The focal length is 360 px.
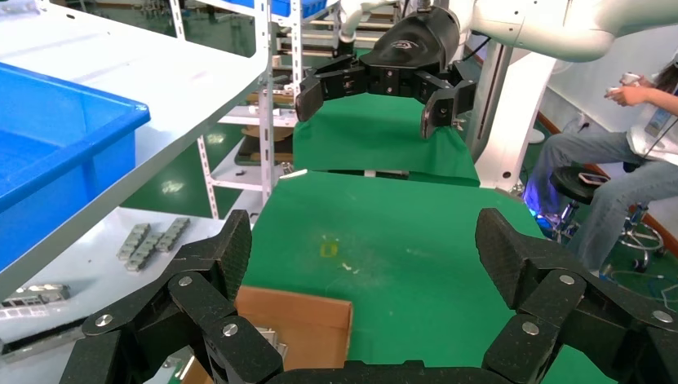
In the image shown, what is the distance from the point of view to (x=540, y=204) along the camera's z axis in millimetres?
2152

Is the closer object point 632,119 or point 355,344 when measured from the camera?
point 355,344

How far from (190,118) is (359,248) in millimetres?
374

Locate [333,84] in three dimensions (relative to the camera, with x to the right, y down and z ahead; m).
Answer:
(-0.006, -0.103, 0.341)

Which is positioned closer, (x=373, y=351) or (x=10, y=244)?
(x=10, y=244)

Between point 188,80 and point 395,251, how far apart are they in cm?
47.2

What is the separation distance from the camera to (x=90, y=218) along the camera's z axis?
0.979ft

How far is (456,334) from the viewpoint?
528mm

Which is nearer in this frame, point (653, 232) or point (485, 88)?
point (485, 88)

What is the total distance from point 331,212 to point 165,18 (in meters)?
5.360

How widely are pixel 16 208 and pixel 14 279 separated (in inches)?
1.95

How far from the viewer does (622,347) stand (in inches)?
3.77

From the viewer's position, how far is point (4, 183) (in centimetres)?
22.4

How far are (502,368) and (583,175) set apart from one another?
2062 millimetres

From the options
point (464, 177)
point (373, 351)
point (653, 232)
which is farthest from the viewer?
point (653, 232)

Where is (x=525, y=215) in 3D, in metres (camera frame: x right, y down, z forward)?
(0.417, 0.053, 0.790)

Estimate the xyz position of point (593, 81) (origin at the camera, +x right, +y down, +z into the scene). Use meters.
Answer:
(2.017, -0.873, 2.808)

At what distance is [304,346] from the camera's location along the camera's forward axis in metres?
0.495

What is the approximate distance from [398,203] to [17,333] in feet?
2.503

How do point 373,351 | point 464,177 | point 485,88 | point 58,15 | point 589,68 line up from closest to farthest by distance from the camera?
1. point 373,351
2. point 58,15
3. point 464,177
4. point 485,88
5. point 589,68

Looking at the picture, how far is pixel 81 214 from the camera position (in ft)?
0.942

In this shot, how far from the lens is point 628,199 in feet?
5.036

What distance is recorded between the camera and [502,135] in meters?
1.822
